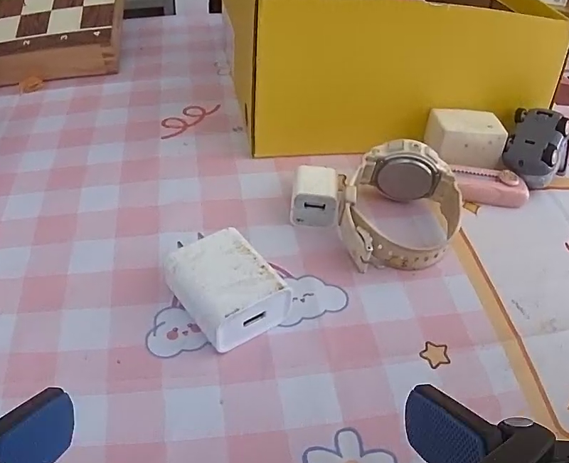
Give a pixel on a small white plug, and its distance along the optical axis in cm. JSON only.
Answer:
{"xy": [315, 196], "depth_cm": 30.4}

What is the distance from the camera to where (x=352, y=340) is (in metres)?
0.26

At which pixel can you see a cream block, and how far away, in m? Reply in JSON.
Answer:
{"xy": [464, 135], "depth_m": 0.347}

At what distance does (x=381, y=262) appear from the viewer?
297 millimetres

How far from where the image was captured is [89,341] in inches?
9.71

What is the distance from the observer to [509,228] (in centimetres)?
33.4

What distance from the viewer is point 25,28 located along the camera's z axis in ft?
1.38

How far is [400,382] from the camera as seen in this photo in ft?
0.80

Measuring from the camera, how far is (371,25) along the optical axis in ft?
1.02

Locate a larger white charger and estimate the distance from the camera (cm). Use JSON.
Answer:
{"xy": [227, 288], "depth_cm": 24.4}

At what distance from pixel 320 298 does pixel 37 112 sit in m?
0.29

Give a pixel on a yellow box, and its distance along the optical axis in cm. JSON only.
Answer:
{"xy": [390, 85], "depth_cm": 34.6}

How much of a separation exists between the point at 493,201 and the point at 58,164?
12.05 inches

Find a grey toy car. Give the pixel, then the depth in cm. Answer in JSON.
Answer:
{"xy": [535, 148], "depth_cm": 34.6}

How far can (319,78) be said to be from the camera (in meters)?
0.33

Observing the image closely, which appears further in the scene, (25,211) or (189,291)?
(25,211)

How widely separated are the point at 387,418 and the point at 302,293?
0.08 metres

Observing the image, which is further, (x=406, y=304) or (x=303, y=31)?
(x=303, y=31)

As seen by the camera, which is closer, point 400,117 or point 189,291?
point 189,291

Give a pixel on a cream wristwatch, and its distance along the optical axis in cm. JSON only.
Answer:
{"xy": [404, 199], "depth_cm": 33.6}

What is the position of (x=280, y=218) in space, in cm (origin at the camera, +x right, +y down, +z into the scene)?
(-0.2, -0.8, 32.3)

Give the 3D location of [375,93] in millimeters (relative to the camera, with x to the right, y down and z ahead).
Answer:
(62, -93, 348)

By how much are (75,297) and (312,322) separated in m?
0.13
